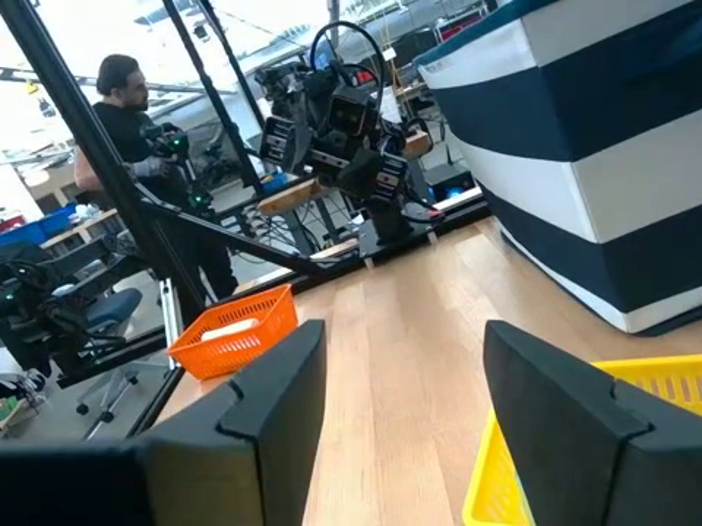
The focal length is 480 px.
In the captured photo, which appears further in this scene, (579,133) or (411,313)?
(411,313)

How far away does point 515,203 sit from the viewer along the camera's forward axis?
481 mm

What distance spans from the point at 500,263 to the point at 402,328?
14.9 cm

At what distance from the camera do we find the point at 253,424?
2.44 inches

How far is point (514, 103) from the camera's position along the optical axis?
333mm

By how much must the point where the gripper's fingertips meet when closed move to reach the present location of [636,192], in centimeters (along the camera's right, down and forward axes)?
(17.6, -6.5, 19.9)

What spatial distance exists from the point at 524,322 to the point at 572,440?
399mm

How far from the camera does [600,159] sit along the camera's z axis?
0.299 meters

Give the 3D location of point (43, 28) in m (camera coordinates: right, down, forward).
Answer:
(-0.424, -0.324, 0.662)

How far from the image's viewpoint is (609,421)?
61mm

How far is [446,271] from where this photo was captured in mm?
619

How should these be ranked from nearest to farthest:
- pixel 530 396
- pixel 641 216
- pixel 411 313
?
pixel 530 396 → pixel 641 216 → pixel 411 313

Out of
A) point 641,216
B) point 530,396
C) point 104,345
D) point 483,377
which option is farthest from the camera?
point 104,345

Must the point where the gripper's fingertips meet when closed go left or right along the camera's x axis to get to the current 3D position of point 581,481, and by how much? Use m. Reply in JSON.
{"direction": "right", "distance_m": 0.019}

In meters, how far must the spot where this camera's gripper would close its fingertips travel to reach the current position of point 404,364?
0.367

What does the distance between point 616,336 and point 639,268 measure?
69 millimetres

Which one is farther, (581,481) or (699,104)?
(699,104)

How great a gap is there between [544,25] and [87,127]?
0.656 metres

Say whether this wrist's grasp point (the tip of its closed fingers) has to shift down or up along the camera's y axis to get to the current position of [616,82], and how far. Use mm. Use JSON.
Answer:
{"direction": "up", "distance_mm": 127}

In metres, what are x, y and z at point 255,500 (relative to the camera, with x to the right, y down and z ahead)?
(-0.012, 0.029, 0.058)

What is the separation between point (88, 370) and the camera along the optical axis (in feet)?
2.731

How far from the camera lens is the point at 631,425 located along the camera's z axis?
0.059 m

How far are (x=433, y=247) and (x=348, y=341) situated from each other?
0.233 metres

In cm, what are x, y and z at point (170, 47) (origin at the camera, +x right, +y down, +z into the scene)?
(-176.2, -210.9, 466.3)

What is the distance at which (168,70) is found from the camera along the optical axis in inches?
184.25

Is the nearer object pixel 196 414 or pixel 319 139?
pixel 196 414

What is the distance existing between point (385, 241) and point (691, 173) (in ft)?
1.588
